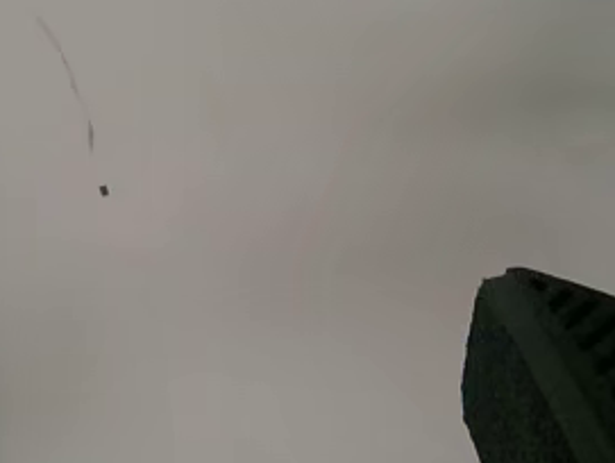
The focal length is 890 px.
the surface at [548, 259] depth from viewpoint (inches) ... 17
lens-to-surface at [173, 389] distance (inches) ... 15
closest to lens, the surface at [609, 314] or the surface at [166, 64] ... surface at [609, 314]
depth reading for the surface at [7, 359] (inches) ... 15
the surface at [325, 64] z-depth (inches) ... 19
